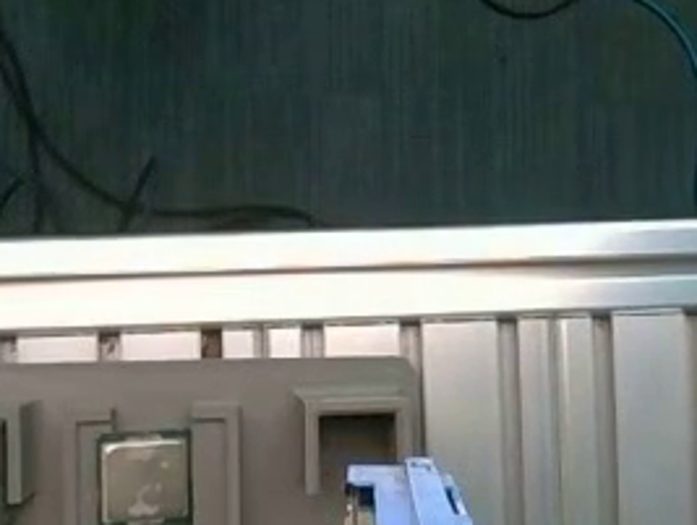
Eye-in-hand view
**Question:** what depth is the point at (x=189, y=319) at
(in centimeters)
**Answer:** 41.1 centimeters, roughly.

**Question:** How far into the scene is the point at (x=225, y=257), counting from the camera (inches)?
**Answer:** Around 16.3 inches.

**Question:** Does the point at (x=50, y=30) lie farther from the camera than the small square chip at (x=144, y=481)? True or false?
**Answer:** True.

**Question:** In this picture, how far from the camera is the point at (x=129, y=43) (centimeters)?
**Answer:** I'd estimate 126.4 centimeters.

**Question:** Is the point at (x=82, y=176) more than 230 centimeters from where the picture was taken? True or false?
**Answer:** False.

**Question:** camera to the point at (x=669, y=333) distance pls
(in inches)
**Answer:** Its depth is about 16.9 inches.

